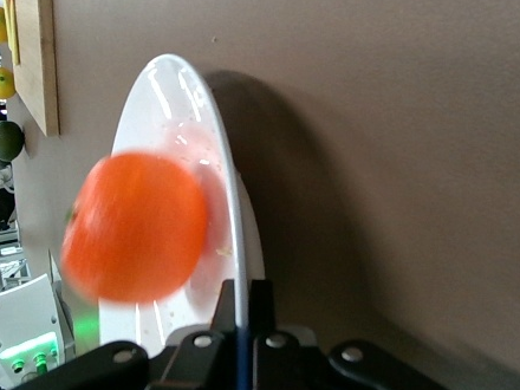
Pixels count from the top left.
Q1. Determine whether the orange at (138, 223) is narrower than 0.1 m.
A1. Yep.

